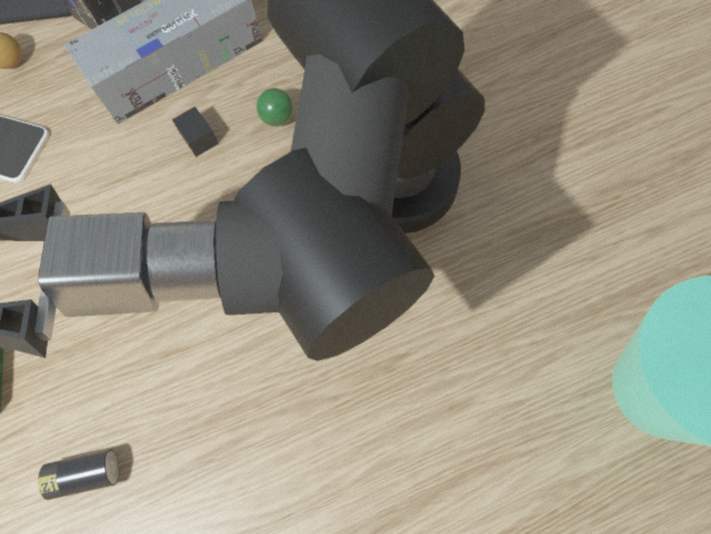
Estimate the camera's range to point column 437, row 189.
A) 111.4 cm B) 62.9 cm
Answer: B
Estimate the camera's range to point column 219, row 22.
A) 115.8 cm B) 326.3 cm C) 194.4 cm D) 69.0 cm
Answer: D
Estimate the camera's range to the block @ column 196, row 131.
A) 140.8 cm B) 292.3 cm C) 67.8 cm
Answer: C
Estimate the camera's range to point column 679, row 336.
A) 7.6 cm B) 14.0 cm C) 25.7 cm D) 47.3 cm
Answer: D
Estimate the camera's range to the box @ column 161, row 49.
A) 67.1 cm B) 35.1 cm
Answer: A
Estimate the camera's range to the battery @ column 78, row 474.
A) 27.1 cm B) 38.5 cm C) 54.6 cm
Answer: C
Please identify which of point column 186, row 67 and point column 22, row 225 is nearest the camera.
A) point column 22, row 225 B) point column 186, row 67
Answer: A
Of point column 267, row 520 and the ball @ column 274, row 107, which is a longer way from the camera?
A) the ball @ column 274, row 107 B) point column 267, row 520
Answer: A
